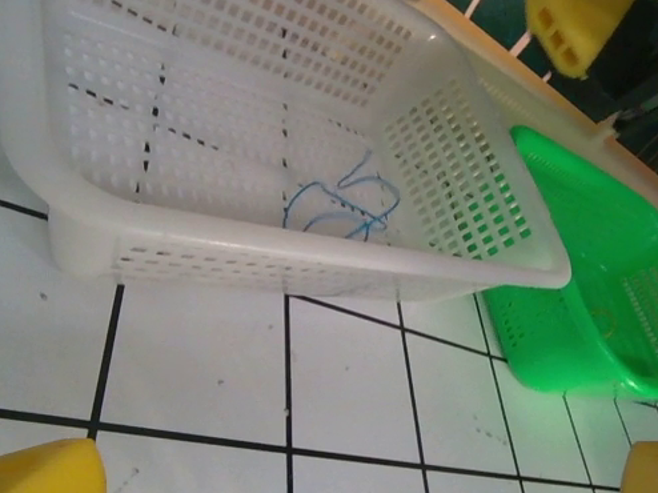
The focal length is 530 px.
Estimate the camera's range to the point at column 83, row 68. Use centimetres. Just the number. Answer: 33.2
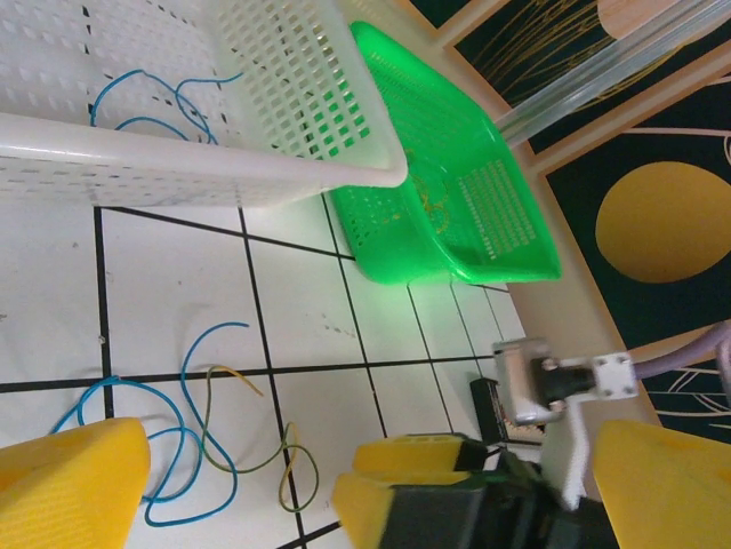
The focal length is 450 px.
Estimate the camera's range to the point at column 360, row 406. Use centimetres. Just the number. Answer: 34.2
